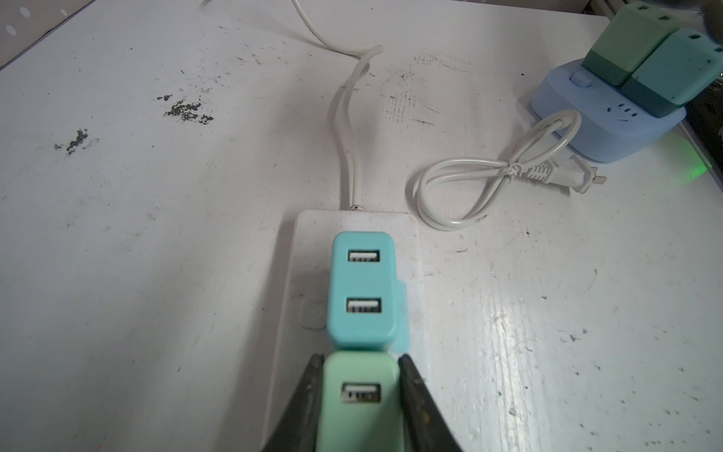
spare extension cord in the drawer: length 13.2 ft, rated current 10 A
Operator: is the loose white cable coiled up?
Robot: Yes, it's looped into a coil.
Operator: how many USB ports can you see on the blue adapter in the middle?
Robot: There are two USB ports on it.
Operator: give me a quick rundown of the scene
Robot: A dark gripper is at a green USB block at the bottom of the view, next to a light blue one on a white strip with a cord. A coiled white cable with a plug lies to the right on a scuffed white table. Behind it, a light blue base holds a green block and a teal block.
Operator: How far off is the spot at (393, 327) from whoever took this picture?
Robot: 9.2 centimeters
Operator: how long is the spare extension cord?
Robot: The spare extension cord is 13.2 ft long.
